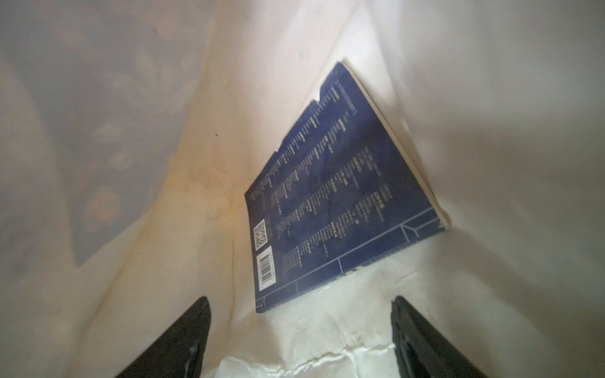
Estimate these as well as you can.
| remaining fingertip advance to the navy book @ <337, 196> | 6.9 centimeters |
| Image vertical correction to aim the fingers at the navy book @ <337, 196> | up |
